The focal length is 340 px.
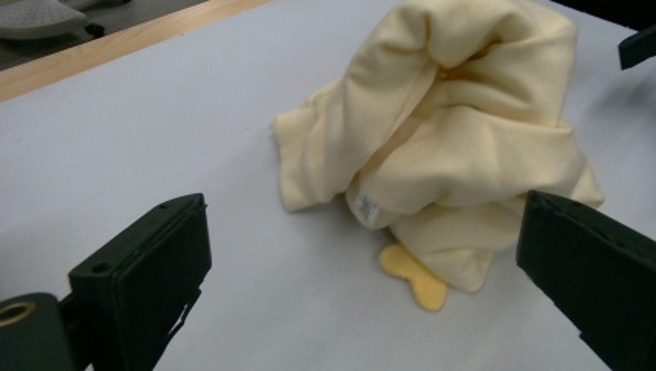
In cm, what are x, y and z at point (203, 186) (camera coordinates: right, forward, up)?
(-9.0, 24.5, -0.1)

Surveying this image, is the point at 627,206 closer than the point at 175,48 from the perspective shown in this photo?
Yes

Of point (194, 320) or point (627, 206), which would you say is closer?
point (194, 320)

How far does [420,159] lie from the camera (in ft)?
0.511

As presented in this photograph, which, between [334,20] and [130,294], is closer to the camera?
[130,294]

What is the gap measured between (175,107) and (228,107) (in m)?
0.047

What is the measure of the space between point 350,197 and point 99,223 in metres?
0.171

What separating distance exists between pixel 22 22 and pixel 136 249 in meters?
1.825

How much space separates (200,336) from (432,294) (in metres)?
0.133

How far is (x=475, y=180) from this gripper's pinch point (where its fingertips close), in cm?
6.2

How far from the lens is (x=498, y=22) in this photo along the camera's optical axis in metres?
0.132

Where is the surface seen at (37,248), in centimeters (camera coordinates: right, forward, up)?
(-18.6, 21.4, -4.1)

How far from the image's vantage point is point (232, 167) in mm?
256

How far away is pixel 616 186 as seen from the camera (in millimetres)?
249

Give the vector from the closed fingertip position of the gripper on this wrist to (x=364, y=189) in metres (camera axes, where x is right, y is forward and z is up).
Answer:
(0.009, 0.064, 0.004)

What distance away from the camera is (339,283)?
0.663ft

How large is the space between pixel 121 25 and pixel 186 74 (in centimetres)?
156.9

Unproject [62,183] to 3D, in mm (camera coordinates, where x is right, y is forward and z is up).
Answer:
(-196, 246, 1)

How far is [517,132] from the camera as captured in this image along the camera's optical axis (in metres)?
0.140

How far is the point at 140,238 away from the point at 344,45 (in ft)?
1.119

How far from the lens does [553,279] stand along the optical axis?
79mm

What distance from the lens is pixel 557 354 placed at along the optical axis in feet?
0.586

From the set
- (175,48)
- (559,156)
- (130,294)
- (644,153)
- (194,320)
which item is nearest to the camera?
(130,294)

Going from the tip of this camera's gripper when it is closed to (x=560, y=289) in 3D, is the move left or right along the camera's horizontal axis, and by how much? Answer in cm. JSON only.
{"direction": "right", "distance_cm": 4.4}

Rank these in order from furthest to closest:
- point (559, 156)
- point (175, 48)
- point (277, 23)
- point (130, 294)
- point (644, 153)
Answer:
1. point (277, 23)
2. point (175, 48)
3. point (644, 153)
4. point (559, 156)
5. point (130, 294)

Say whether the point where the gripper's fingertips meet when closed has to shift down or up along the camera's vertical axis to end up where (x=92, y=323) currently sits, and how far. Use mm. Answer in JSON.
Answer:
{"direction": "down", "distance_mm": 18}

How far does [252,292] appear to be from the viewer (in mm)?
198
